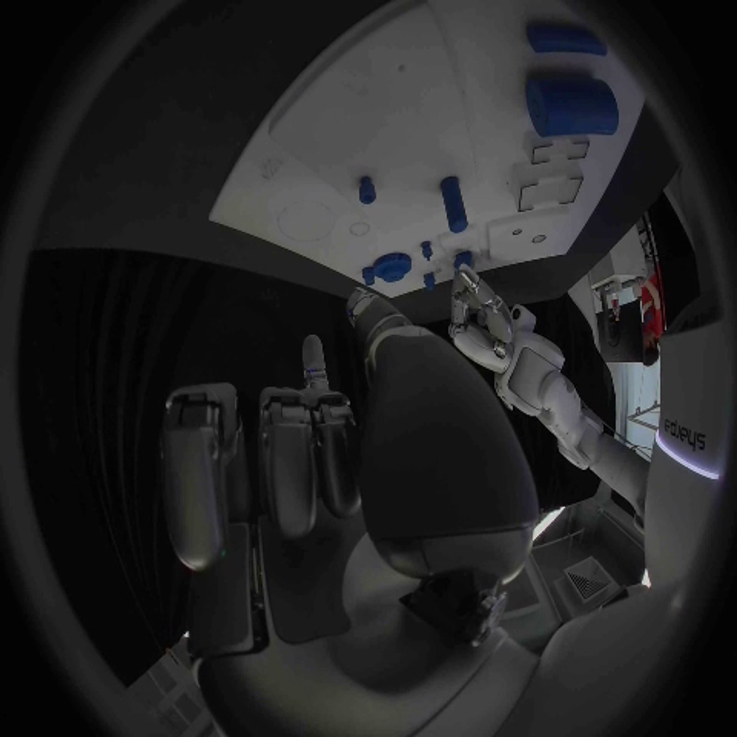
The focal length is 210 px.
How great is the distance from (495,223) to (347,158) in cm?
20.0

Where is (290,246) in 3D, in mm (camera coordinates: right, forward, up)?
(-92, 232, 122)

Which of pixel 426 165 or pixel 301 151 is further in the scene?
pixel 426 165

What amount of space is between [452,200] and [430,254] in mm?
127

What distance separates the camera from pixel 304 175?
0.14 meters

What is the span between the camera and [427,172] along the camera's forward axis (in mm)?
133

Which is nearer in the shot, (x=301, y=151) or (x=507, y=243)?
(x=301, y=151)

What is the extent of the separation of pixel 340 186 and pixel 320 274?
192 mm

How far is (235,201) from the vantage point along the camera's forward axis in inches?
5.70

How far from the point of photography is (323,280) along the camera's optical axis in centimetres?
35.3

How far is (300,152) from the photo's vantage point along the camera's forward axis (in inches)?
4.21

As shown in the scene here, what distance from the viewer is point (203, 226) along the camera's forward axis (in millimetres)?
163

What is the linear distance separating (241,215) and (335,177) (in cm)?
10.5

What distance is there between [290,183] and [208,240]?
5.02 inches

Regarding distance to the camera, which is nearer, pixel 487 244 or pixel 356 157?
pixel 356 157

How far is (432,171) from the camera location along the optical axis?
0.13 m

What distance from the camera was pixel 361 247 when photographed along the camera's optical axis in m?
0.26

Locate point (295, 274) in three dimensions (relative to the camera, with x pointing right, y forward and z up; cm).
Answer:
(-11.2, 31.3, 12.3)

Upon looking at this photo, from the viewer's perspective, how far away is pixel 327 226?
0.21m

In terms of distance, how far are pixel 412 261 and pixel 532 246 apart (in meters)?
0.20

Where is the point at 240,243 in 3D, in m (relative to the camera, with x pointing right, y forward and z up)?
(-0.153, 0.210, 0.123)

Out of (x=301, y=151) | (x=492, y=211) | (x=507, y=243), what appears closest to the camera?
(x=301, y=151)

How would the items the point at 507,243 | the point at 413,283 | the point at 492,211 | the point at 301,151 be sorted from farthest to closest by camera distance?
the point at 413,283 → the point at 507,243 → the point at 492,211 → the point at 301,151
